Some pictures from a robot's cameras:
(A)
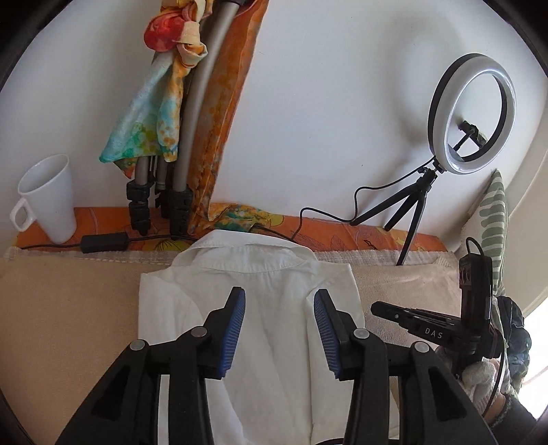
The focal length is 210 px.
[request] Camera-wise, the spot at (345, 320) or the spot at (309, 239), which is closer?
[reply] the spot at (345, 320)
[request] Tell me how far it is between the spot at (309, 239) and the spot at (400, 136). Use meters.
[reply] 0.240 meters
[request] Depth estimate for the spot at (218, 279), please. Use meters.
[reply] 0.211 meters
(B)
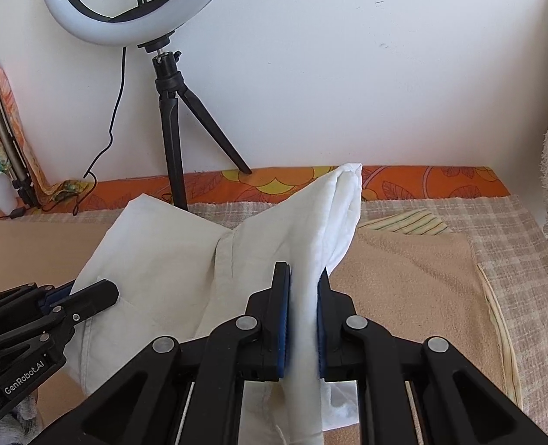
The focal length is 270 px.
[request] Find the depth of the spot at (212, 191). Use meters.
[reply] 0.366 meters
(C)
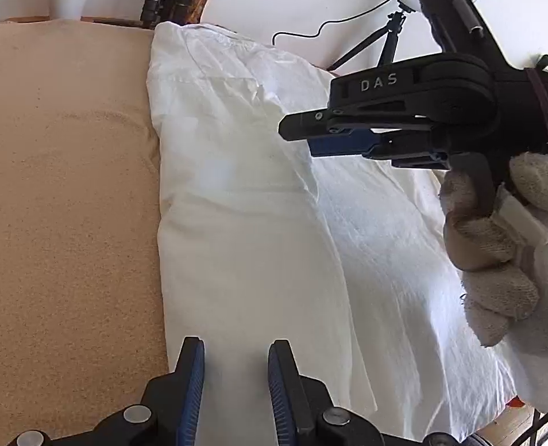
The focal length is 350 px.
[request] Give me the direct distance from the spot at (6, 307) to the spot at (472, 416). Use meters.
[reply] 0.274 meters
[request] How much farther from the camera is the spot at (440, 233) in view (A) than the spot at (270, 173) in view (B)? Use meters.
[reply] 0.285 meters
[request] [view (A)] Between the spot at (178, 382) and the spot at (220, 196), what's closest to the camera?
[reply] the spot at (178, 382)
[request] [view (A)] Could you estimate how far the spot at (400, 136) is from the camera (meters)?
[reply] 0.283 meters
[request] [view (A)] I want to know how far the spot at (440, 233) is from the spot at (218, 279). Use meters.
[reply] 0.857 meters
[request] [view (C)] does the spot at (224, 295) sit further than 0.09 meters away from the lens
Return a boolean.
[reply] true
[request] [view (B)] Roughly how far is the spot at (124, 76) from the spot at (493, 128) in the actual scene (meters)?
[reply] 0.559 meters
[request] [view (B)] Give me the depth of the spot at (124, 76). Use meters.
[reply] 0.280 meters
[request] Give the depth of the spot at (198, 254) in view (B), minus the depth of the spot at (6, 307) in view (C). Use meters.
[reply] 0.088 meters
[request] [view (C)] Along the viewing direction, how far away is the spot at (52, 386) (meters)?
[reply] 0.104 meters
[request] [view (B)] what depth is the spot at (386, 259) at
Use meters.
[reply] 0.246 meters
